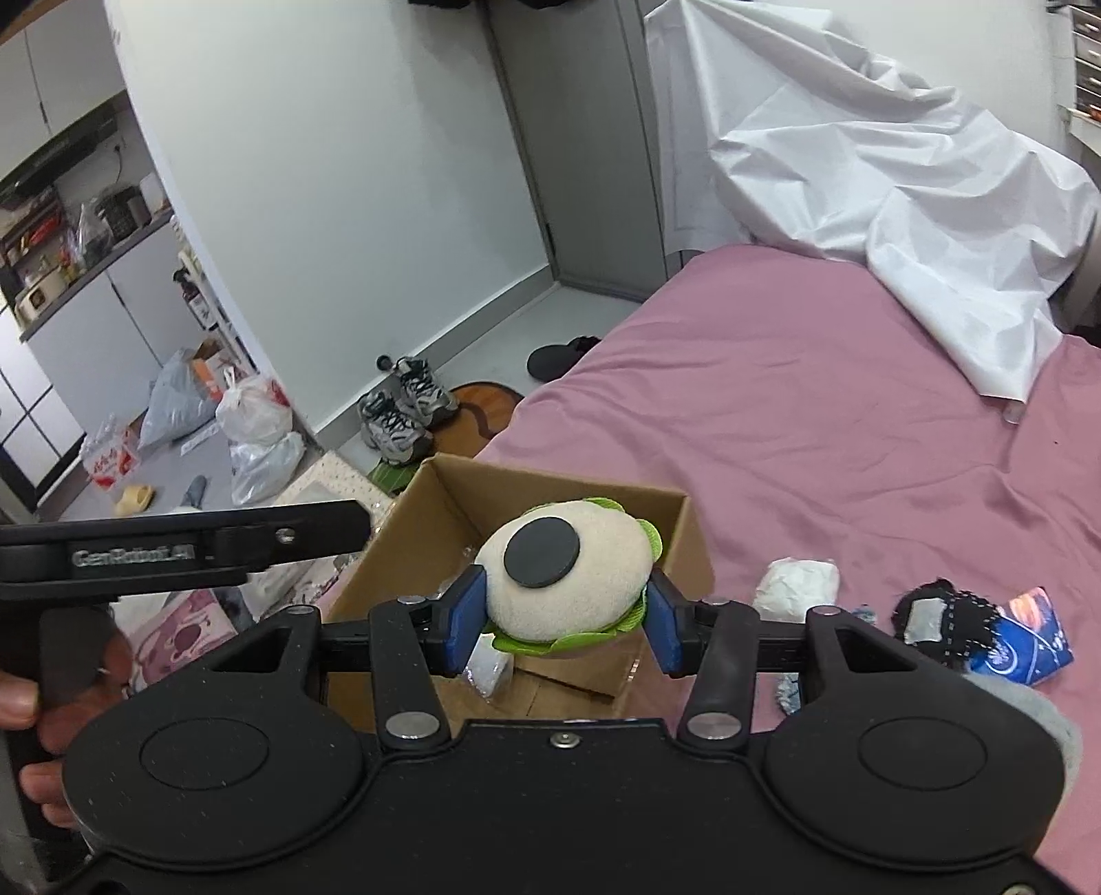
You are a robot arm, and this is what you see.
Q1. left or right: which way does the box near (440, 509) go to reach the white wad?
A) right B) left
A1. A)

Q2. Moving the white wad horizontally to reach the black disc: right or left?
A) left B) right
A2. A)

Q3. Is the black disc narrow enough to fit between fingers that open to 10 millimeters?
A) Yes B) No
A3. B)

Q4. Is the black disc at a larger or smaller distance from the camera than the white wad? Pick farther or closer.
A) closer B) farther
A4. A)

